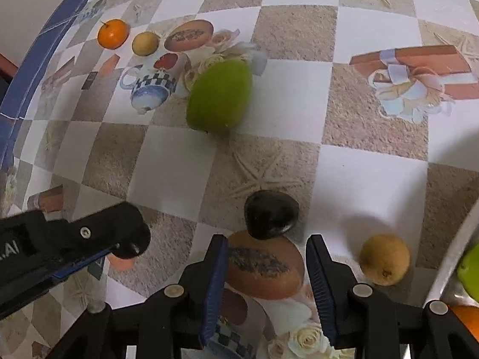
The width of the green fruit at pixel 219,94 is 3.5cm.
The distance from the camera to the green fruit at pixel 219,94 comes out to 14.3cm.
